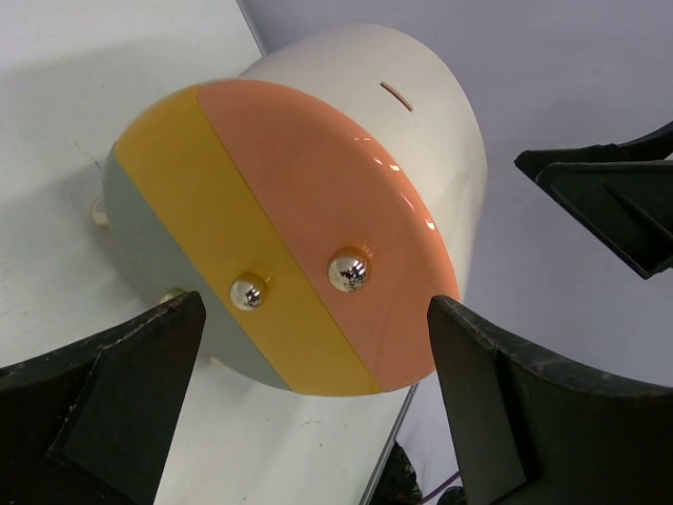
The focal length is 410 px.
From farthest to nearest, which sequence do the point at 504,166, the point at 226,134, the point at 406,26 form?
the point at 504,166 → the point at 406,26 → the point at 226,134

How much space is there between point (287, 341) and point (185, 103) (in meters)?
0.15

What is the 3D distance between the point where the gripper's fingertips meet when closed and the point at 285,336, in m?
0.12

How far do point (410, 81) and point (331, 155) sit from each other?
0.09m

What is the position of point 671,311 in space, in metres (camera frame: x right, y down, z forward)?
(0.439, 0.071, 0.522)

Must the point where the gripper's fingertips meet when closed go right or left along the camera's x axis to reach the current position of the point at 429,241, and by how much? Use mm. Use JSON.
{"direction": "right", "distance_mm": 52}

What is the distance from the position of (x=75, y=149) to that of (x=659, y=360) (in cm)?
72.9

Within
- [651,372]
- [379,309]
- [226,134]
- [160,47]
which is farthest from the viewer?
[651,372]

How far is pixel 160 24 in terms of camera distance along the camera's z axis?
0.40 metres

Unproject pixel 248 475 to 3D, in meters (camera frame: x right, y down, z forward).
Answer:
(-0.075, 0.205, 0.385)

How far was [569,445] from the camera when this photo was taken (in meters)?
0.06

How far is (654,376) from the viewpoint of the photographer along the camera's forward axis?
0.57m

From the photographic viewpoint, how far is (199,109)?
190 millimetres

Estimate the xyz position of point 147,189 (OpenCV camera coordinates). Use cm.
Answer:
(-10.2, -3.8, 23.2)

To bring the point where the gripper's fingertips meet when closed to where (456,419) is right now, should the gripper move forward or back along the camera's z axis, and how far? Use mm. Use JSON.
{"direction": "back", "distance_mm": 32}

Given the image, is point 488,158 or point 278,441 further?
point 488,158

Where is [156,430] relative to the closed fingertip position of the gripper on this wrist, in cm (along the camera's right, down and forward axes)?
(-4.2, 3.1, -3.6)

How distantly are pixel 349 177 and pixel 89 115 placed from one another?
0.26 meters

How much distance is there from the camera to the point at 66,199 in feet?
0.99

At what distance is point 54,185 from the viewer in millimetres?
297

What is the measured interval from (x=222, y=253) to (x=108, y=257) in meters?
0.14

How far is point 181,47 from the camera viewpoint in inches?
16.35

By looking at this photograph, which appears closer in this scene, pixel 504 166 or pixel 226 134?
pixel 226 134

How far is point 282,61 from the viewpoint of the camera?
8.34 inches

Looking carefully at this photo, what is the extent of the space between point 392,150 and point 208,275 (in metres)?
0.14

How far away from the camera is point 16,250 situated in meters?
0.27

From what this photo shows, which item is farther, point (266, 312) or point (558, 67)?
point (558, 67)
